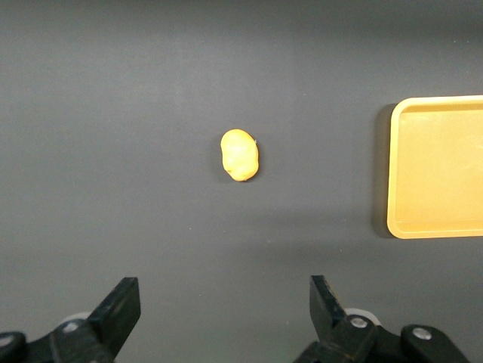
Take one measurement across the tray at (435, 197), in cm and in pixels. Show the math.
True size ≈ 26.0 cm
Edges: (435, 97), (435, 237)
Apparent size = 237 − 97 = 140 px
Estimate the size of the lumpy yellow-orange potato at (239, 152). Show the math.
True size ≈ 9.3 cm
Edges: (237, 129), (243, 180)
Apparent size = √((243 − 237)² + (180 − 129)²) = 51 px
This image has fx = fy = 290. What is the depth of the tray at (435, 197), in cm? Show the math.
Depth = focal length × true size / apparent size = 290 × 26.0 / 140 = 53.9 cm
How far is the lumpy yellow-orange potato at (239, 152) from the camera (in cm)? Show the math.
Depth = focal length × true size / apparent size = 290 × 9.3 / 51 = 52.9 cm
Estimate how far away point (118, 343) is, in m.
0.125
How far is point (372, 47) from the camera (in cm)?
53.1
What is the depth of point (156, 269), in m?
0.598
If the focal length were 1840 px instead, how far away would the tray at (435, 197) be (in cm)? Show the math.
Depth = focal length × true size / apparent size = 1840 × 26.0 / 140 = 341.7 cm
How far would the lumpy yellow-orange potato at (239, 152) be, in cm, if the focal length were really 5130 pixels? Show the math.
Depth = focal length × true size / apparent size = 5130 × 9.3 / 51 = 935.5 cm
